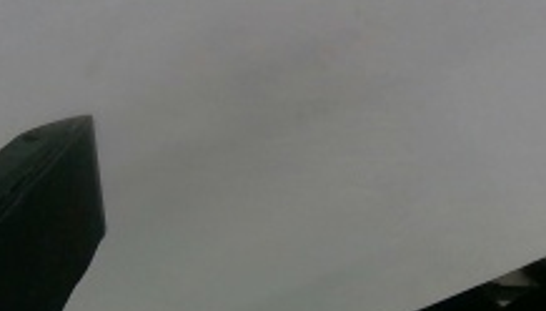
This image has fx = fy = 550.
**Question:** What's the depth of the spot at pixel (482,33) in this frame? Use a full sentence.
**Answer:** Relative to the camera, the spot at pixel (482,33) sits at a depth of 6.7 inches.

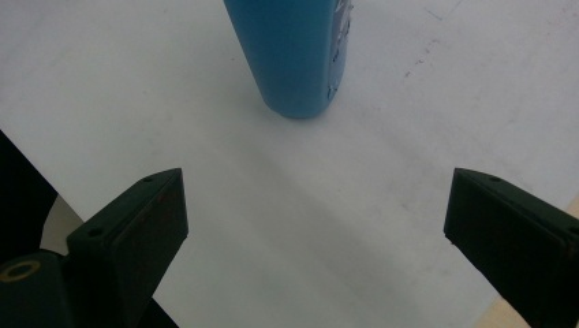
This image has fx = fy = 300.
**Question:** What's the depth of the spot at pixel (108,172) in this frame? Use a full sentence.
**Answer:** Relative to the camera, the spot at pixel (108,172) sits at a depth of 7.5 inches.

